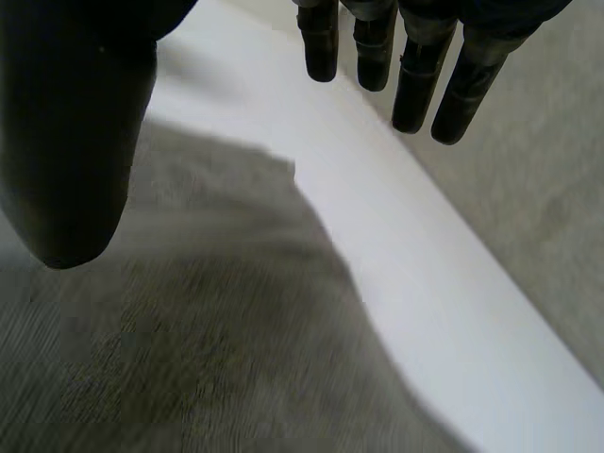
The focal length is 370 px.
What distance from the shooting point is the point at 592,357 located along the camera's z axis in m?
0.505

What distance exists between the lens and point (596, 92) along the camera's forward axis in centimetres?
50.4

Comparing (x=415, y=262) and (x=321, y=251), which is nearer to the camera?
(x=321, y=251)

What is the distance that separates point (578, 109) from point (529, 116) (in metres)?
0.060

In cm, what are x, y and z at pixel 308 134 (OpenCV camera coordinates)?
(1.3, -12.1, 50.8)

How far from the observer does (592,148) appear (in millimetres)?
507

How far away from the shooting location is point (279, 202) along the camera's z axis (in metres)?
0.366

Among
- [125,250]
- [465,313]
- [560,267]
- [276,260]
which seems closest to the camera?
[125,250]

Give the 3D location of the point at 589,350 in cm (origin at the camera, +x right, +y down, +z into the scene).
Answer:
(40.1, 17.5, 50.7)

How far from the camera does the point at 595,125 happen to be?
1.656 feet

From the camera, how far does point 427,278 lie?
43.1cm

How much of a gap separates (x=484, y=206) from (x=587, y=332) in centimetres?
22.5

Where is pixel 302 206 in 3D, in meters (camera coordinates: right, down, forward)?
(0.004, -0.018, 0.384)

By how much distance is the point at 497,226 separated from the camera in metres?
0.592

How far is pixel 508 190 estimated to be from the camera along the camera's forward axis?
582 millimetres

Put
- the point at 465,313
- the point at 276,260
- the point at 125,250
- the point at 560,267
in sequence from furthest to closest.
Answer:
1. the point at 560,267
2. the point at 465,313
3. the point at 276,260
4. the point at 125,250

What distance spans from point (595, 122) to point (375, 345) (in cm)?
46.4

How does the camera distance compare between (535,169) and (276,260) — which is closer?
(276,260)

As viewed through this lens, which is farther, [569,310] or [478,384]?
[569,310]

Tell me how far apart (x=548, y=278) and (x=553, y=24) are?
14.73 inches

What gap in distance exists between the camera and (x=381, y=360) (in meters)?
0.297

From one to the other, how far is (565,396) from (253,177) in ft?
1.445

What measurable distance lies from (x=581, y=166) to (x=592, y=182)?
0.026m
